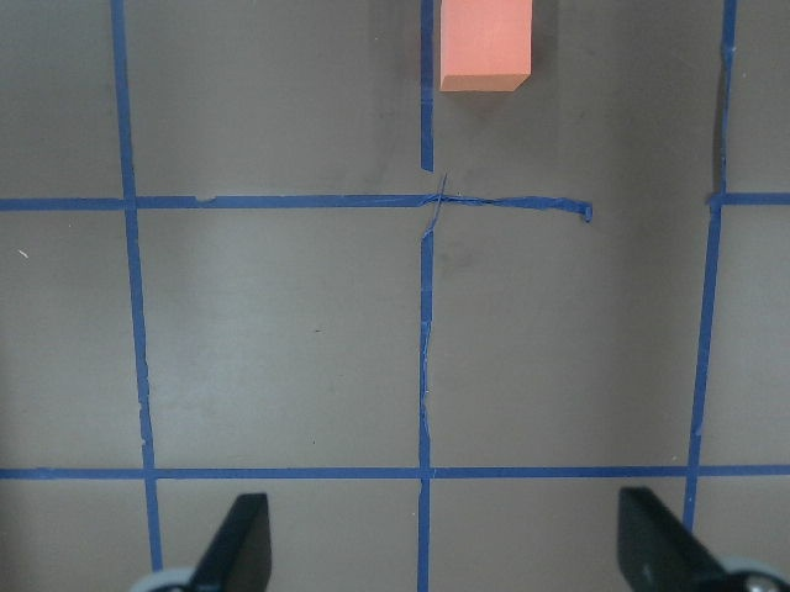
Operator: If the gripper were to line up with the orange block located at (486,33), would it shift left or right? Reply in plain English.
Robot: My answer: right.
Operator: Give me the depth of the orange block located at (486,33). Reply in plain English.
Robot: It's about 39.2 cm away.
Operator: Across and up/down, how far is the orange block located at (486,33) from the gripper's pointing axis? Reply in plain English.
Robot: It's 4.8 cm right and 21.6 cm up.
